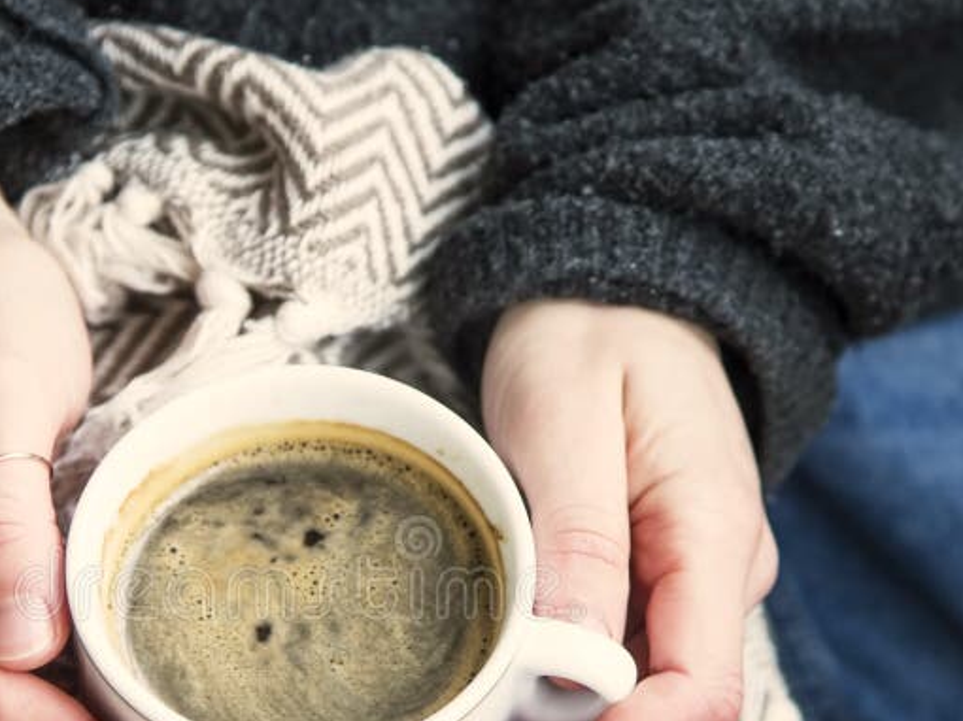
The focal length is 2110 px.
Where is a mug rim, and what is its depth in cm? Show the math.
Position in the image: (352, 391)
Opposite edges: (68, 576), (529, 535)
Apparent size = sqrt((529 - 68)^2 + (576 - 535)^2) = 463 px
Physical size ≈ 9.5 cm
Distance from the camera = focal length * physical size / apparent size = 2110 * 9.5 / 463 = 43.3 cm
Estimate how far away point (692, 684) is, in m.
0.474
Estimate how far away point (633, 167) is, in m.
0.510
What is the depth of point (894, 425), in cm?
67.3
